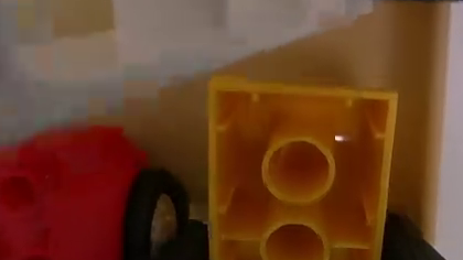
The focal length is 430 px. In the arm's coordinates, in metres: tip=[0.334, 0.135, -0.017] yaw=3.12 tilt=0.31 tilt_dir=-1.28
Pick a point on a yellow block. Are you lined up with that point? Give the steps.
Yellow block: at (299, 196)
Spot straight below the gripper: (293, 240)
Offset right in the picture ≈ 0.003 m
Offset up in the picture ≈ 0.016 m
Picture right, in the arm's axes = (cos(yaw), sin(yaw)) = (cos(3.12), sin(3.12)) = (-1.000, 0.022)
Picture up, in the arm's axes = (-sin(yaw), cos(yaw)) = (-0.022, -1.000)
Move = offset right · picture right + offset up · picture up = 0.003 · (-1.000, 0.022) + 0.016 · (-0.022, -1.000) = (-0.003, -0.016) m
New position = tip + move = (0.334, 0.135) + (-0.003, -0.016) = (0.331, 0.119) m
Distance to move = √((-0.003)² + (-0.016)²) = 0.016 m
Lined up (within 0.02 m)? 0.016 < 0.02, so yes
